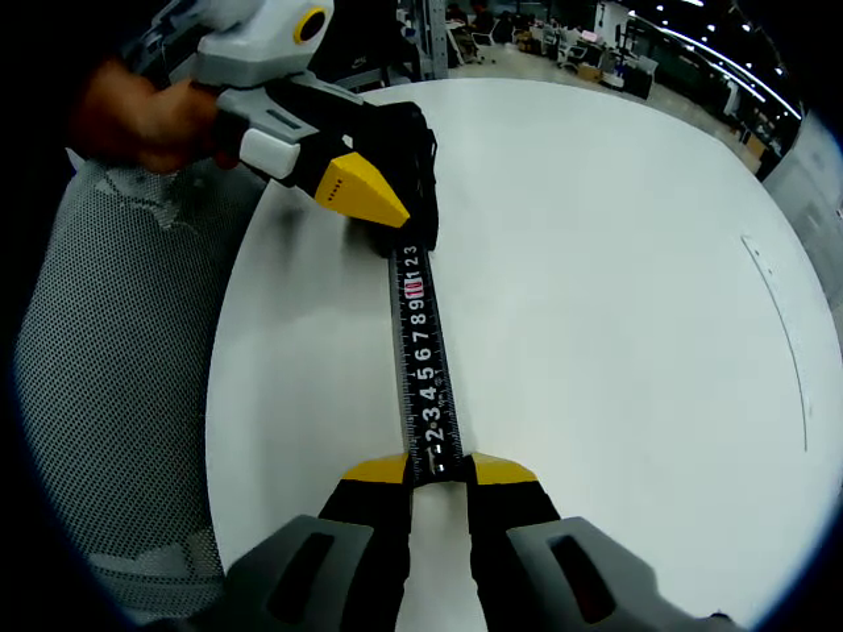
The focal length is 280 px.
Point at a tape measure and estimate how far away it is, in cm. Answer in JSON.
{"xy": [426, 394], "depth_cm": 12.5}
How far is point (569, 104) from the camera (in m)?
0.311
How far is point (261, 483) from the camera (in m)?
0.124
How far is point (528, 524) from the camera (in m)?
0.060
